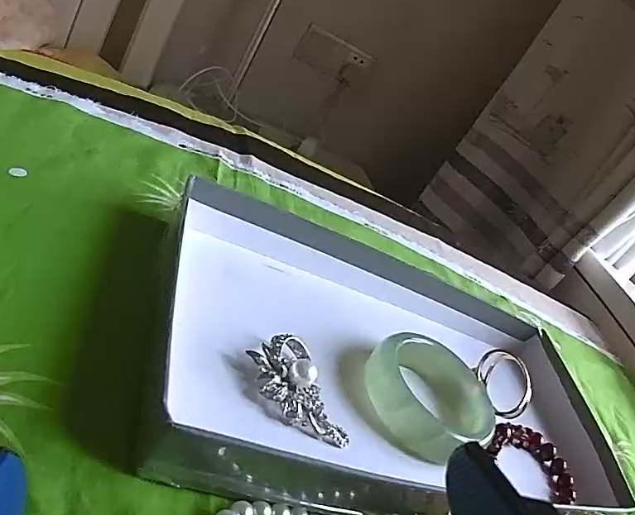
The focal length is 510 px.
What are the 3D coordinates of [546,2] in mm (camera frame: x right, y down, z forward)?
(556, -603, 1007)

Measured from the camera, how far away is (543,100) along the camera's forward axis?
33.04 inches

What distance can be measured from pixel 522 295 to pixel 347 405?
0.391m

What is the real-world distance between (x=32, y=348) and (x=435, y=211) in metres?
0.864

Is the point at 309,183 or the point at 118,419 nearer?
the point at 118,419

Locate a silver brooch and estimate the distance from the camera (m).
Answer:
(294, 387), 0.205 m

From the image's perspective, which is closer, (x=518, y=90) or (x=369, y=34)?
(x=518, y=90)

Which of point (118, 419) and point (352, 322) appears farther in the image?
point (352, 322)

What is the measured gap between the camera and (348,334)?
10.88 inches

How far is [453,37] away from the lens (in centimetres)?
104.7

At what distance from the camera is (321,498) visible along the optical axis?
164mm

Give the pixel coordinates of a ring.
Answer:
(505, 377)

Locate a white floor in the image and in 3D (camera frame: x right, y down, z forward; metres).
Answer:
(229, 278), at (-0.045, 0.010, 0.258)

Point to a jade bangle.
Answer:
(429, 398)

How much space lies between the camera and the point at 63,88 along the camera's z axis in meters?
0.363

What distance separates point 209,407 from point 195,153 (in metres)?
0.245

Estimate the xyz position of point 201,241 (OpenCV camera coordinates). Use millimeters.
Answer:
(-62, -9, 272)

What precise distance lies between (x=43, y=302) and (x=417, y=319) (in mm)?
238

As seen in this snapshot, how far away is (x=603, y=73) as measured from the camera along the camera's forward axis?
0.789 m

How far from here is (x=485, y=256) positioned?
0.587 m

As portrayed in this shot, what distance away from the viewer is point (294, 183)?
432 millimetres
